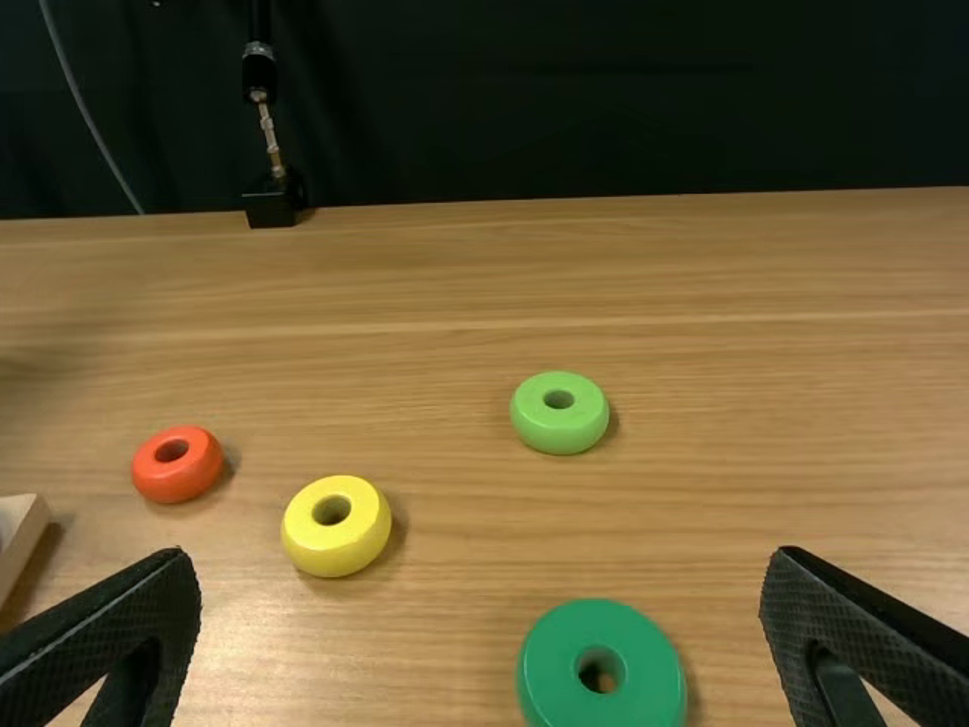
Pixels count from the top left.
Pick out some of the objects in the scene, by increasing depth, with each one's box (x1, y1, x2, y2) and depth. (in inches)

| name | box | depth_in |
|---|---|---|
| dark green ring | [518, 600, 687, 727] | 7.6 |
| yellow ring | [282, 476, 392, 577] | 10.1 |
| red ring | [132, 426, 224, 504] | 11.5 |
| light green ring | [510, 371, 610, 454] | 12.1 |

